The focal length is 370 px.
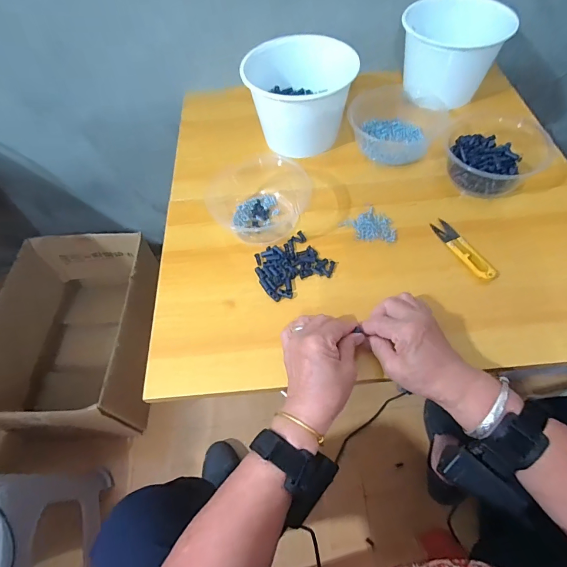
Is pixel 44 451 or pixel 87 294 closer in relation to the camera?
pixel 44 451

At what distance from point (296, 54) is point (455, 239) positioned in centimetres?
36.0

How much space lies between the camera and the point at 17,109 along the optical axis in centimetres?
72.2

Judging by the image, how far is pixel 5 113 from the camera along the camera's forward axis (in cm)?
72.1

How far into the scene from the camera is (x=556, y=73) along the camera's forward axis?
66.0 cm

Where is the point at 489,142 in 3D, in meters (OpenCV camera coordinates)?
(0.283, -0.194, 0.502)

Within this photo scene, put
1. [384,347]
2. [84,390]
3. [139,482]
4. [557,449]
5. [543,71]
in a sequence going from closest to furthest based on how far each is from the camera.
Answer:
[557,449] < [384,347] < [543,71] < [139,482] < [84,390]

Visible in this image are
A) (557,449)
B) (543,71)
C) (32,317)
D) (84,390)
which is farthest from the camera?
(84,390)

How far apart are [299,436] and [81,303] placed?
0.865 m

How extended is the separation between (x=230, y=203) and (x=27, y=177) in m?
0.589

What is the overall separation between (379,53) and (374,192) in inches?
12.46

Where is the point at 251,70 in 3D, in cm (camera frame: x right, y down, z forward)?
(-4.9, -32.8, 56.2)

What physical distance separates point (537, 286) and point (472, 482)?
0.798 ft

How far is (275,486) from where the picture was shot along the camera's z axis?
0.296m

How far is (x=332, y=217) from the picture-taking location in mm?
499

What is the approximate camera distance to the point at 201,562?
0.260 meters

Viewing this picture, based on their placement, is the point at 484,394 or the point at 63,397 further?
the point at 63,397

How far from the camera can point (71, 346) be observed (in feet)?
3.125

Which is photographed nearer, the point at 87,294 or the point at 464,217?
the point at 464,217

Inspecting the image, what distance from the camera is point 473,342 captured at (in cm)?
39.5

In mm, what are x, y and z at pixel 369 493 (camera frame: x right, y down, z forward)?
(170, 414, 722)

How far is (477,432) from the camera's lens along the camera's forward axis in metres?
0.315

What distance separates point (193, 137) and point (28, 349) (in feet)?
2.140
